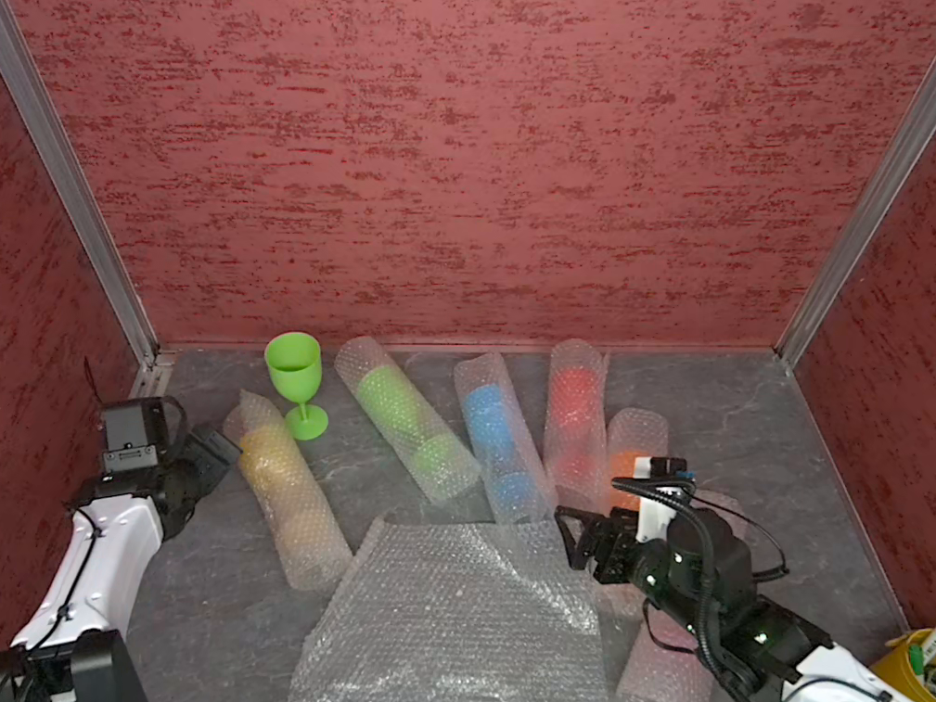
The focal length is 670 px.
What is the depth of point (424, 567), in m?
0.95
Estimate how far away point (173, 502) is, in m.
0.66
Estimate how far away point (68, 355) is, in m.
1.01
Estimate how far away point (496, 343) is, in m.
1.27
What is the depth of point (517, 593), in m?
0.94
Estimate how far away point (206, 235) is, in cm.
107.3
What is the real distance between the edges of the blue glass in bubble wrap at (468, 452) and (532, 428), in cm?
10.4
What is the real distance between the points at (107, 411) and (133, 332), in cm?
61.7
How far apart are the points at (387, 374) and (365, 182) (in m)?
0.29
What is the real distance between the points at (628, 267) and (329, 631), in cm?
73.7
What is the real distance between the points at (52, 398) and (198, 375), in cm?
26.4
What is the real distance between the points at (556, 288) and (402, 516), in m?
0.47
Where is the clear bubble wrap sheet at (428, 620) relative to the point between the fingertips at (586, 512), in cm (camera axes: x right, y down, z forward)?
-19.2, 16.1, 10.0
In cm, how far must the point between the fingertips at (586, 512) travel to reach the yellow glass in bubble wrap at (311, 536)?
36.2
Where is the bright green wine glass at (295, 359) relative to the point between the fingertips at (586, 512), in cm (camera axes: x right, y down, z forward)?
-40.0, -20.3, 23.7
